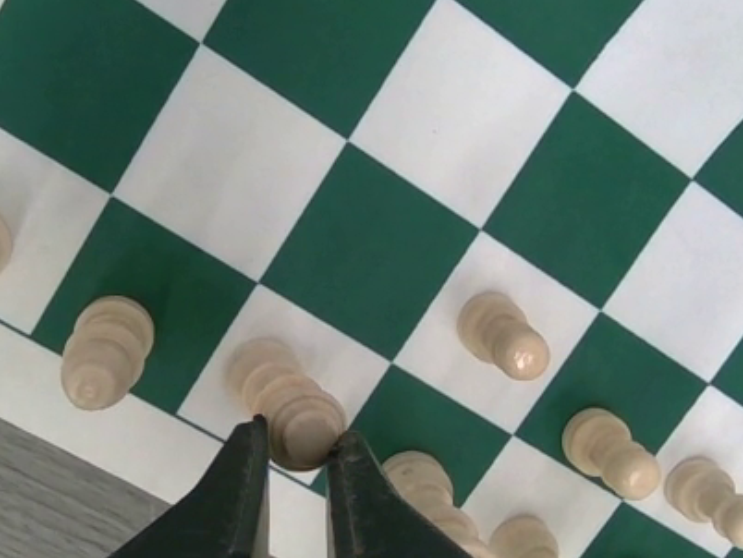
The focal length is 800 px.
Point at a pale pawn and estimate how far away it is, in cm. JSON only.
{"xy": [601, 449], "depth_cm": 18.7}
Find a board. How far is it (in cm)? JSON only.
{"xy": [705, 119], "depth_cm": 18.3}
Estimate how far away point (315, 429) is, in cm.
14.0
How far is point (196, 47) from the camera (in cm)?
16.6
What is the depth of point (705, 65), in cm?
17.9
